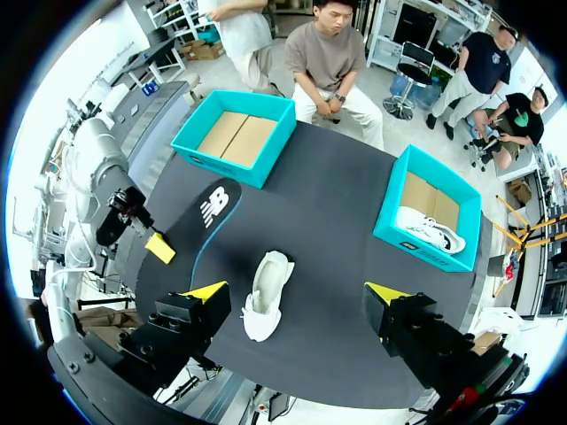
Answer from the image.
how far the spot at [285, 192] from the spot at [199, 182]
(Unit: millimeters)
340 mm

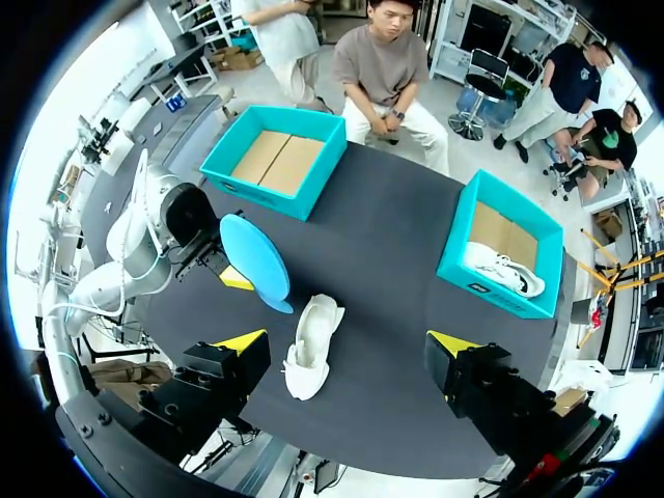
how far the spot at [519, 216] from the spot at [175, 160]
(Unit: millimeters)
1574 mm

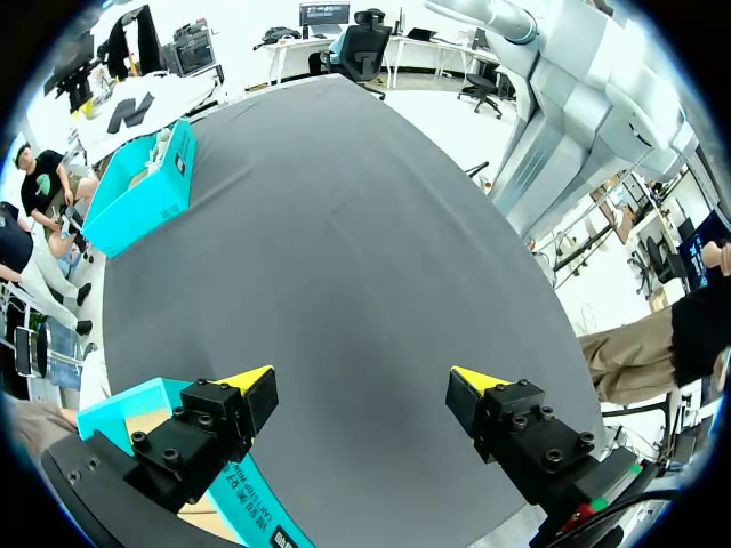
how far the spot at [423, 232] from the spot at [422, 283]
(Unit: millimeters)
107 mm

